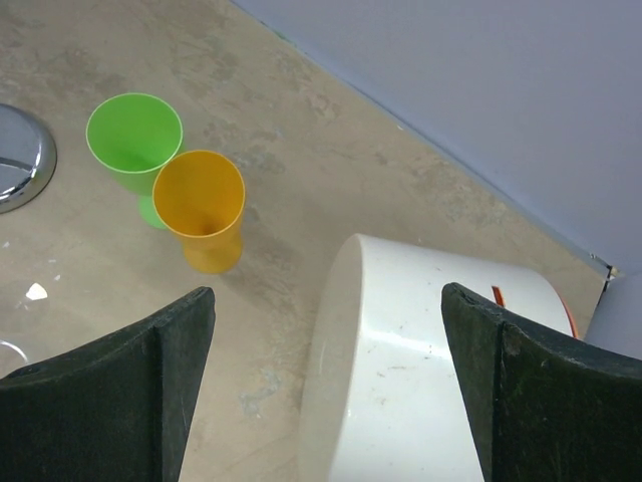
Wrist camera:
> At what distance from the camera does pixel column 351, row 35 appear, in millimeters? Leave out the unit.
576
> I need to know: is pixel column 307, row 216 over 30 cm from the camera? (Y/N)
Y
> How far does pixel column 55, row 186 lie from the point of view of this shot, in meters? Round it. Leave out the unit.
0.49
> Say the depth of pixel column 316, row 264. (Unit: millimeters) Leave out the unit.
531
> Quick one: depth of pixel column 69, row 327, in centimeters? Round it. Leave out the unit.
45
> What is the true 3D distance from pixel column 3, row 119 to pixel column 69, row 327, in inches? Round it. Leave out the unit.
11
